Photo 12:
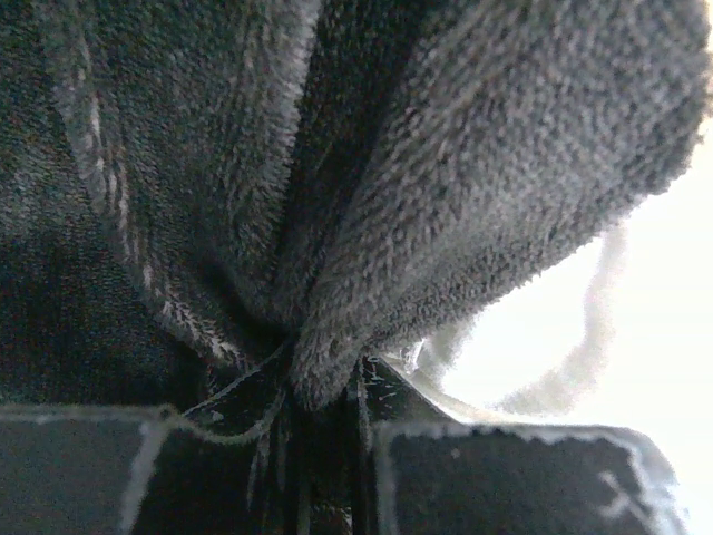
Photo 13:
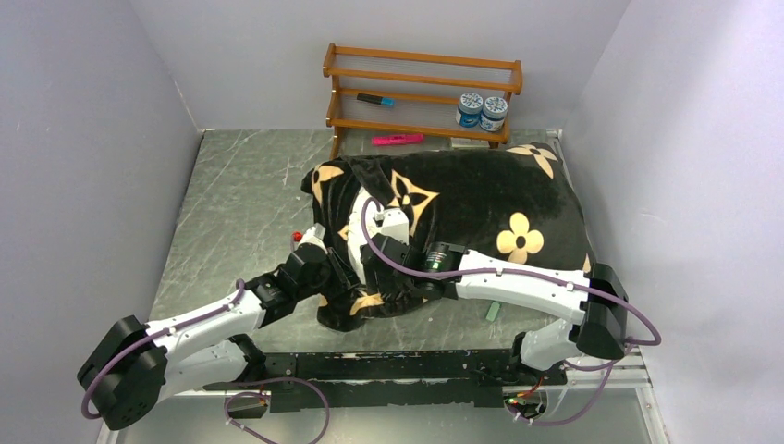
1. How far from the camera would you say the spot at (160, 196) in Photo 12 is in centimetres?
The z-distance from the camera to the spot at (160, 196) in Photo 12 is 10.6 cm.
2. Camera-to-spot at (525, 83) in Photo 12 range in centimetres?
The z-distance from the camera to the spot at (525, 83) in Photo 12 is 7.3 cm.
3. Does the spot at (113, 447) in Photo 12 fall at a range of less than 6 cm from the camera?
yes
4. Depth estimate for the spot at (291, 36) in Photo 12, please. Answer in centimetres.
The camera is separated from the spot at (291, 36) in Photo 12 by 8.3 cm.
